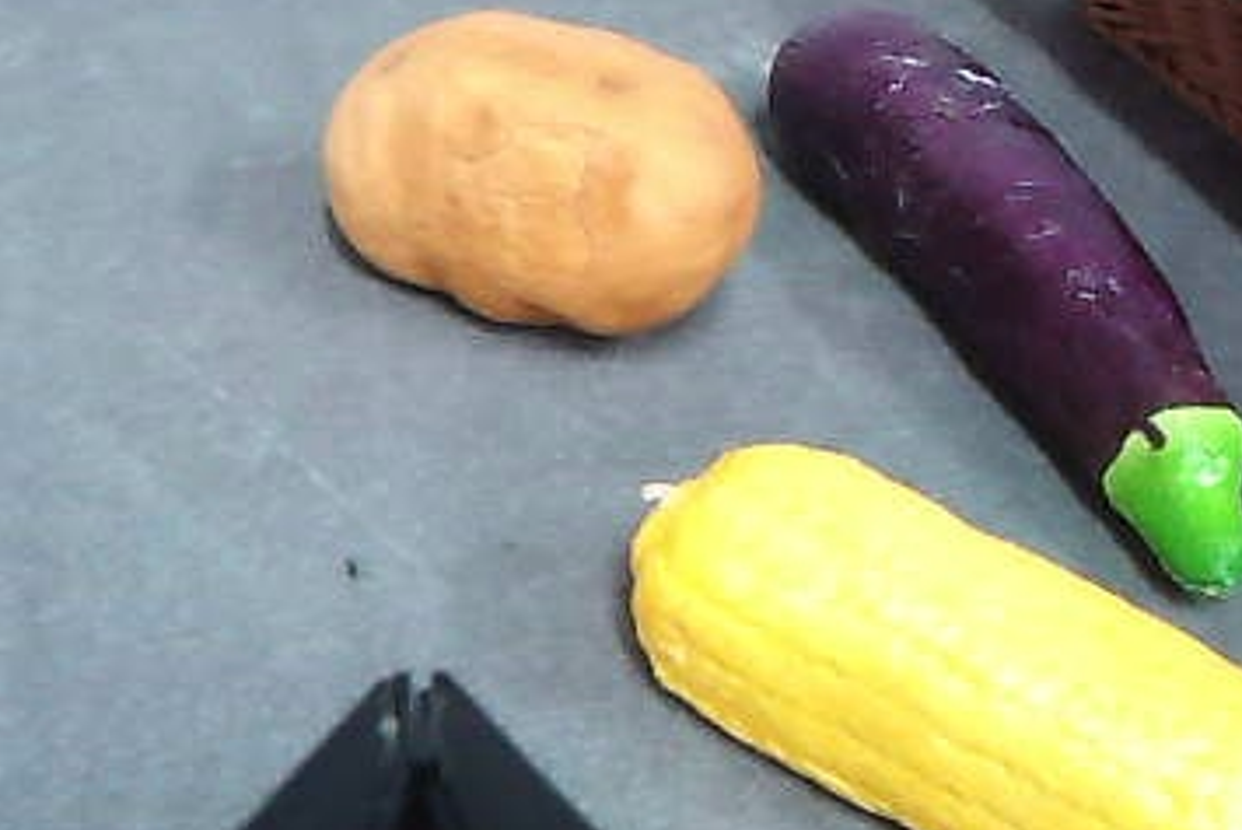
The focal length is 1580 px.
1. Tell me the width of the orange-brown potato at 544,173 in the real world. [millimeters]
~60 mm
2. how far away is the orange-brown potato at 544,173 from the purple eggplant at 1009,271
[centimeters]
~9.5 cm
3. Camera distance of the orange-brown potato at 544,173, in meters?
~0.300 m
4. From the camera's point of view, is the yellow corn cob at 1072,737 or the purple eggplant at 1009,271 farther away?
the purple eggplant
